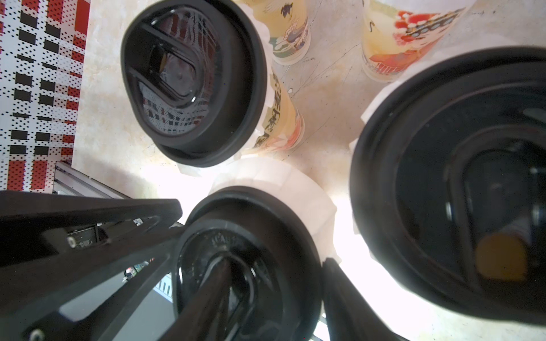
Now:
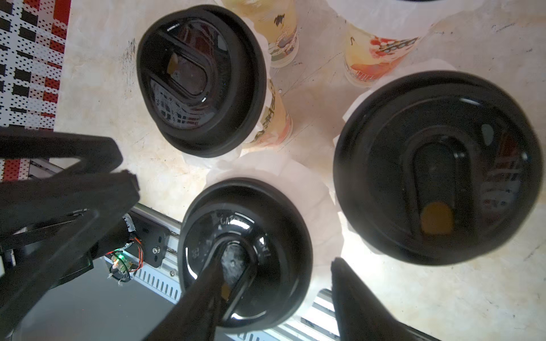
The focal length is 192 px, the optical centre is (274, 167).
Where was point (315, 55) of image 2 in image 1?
[329, 49]
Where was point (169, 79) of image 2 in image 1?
[157, 79]
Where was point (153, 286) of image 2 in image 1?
[164, 292]
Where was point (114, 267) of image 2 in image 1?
[128, 271]
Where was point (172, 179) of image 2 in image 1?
[182, 184]
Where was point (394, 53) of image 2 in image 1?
[424, 37]
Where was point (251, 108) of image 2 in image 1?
[249, 109]
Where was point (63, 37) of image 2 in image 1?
[83, 48]
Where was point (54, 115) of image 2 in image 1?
[75, 122]
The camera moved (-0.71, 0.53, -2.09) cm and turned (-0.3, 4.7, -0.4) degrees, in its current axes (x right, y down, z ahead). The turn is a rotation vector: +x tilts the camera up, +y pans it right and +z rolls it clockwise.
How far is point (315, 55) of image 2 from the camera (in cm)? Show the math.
In image 1: (329, 49)
Lens distortion: small, but non-square pixels can throw off triangulation
Depth by eye ≈ 27.8 cm
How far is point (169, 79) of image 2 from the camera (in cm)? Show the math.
In image 1: (157, 79)
Lens distortion: small
Corrected for the turn = (157, 79) rotated by (0.3, -4.7, 0.4) degrees = (135, 72)
Parallax in x = 135 - 169 = -34 px
Pixels from centre = 135 - 274 = -139 px
Depth = (focal length · move right - pixels from centre · move ahead) / parallax = (192 · (-0.71) - (-139) · (-2.09)) / (-34) = (-136.32 - 290.51) / (-34) = -426.83 / (-34) = 12.6 cm
